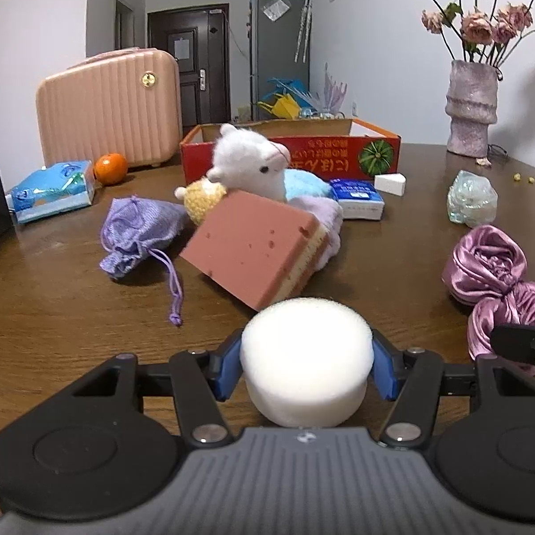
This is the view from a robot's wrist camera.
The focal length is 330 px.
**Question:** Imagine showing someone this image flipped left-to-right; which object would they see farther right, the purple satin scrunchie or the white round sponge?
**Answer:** the white round sponge

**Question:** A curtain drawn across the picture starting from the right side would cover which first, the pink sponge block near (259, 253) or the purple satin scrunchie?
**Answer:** the purple satin scrunchie

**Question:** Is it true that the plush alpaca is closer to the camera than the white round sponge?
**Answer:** no

